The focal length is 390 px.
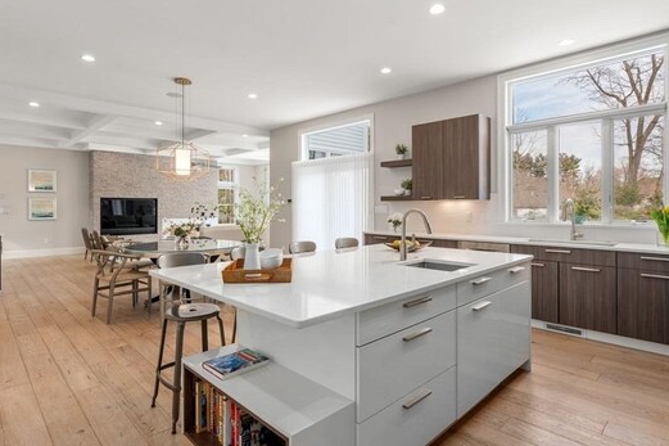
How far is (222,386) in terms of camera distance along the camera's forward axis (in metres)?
1.70

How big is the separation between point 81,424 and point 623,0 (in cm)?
473

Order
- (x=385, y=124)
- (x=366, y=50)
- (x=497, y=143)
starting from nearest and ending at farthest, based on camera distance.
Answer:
(x=366, y=50) < (x=497, y=143) < (x=385, y=124)

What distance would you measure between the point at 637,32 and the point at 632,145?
3.42 ft

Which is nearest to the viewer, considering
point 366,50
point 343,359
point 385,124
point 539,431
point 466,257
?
point 343,359

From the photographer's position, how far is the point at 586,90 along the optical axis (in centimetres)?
417

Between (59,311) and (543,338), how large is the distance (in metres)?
5.22

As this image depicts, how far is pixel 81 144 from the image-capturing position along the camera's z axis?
9277mm

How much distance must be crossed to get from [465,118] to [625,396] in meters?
3.09

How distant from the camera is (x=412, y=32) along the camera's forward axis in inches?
139

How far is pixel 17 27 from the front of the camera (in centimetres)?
330

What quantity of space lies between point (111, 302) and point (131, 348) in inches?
34.4

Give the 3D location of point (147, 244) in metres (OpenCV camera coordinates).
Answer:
(-2.41, 0.27, 4.96)

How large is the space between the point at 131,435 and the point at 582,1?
427cm

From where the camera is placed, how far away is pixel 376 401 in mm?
1634

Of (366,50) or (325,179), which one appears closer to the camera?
(366,50)

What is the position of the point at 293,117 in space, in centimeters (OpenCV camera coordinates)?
(-74, -189, 689)

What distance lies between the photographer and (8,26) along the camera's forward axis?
3.27 m

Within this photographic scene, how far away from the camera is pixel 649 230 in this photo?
3759mm

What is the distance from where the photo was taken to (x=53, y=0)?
2868mm

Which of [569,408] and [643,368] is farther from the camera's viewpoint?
[643,368]

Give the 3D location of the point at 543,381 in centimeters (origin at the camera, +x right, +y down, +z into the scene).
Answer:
(147, 111, 285)

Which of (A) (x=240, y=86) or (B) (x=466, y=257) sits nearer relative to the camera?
(B) (x=466, y=257)
